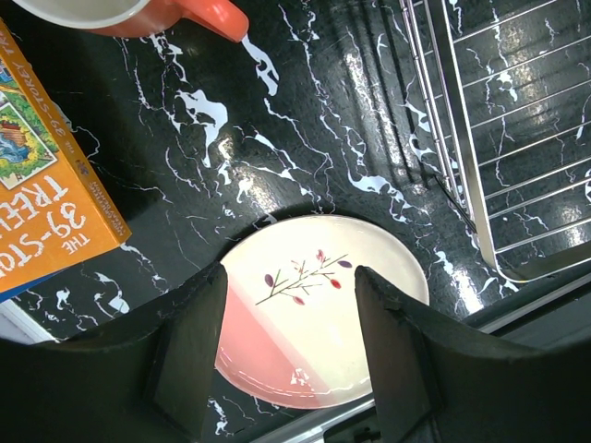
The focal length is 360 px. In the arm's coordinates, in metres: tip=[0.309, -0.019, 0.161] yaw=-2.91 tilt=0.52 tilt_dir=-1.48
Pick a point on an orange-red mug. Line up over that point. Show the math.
Orange-red mug: pixel (107, 17)
Going straight down, the gripper lands at: (279, 184)
Error right in the picture ≈ -0.076 m
Error up in the picture ≈ 0.099 m
Picture right, in the arm's axes = (cos(yaw), sin(yaw)) = (cos(-2.91), sin(-2.91)) = (-0.973, -0.230)
Picture up, in the arm's axes = (-sin(yaw), cos(yaw)) = (0.230, -0.973)
Move = error right × picture right + error up × picture up = -0.076 × (-0.973, -0.230) + 0.099 × (0.230, -0.973) = (0.097, -0.079) m
Target = tip + move = (0.309, -0.019) + (0.097, -0.079) = (0.406, -0.098) m
Distance to move = √(0.097² + (-0.079)²) = 0.125 m
Lined up already (within 0.02 m)? 0.125 ≥ 0.02, so no
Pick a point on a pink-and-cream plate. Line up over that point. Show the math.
Pink-and-cream plate: pixel (292, 350)
Going straight down, the gripper lands at: (279, 184)
Error right in the picture ≈ 0.011 m
Error up in the picture ≈ -0.163 m
Picture right, in the arm's axes = (cos(yaw), sin(yaw)) = (cos(-2.91), sin(-2.91)) = (-0.973, -0.230)
Picture up, in the arm's axes = (-sin(yaw), cos(yaw)) = (0.230, -0.973)
Move = error right × picture right + error up × picture up = 0.011 × (-0.973, -0.230) + (-0.163) × (0.230, -0.973) = (-0.048, 0.156) m
Target = tip + move = (0.309, -0.019) + (-0.048, 0.156) = (0.261, 0.137) m
Distance to move = √((-0.048)² + 0.156²) = 0.163 m
Lined up already (within 0.02 m)? 0.163 ≥ 0.02, so no
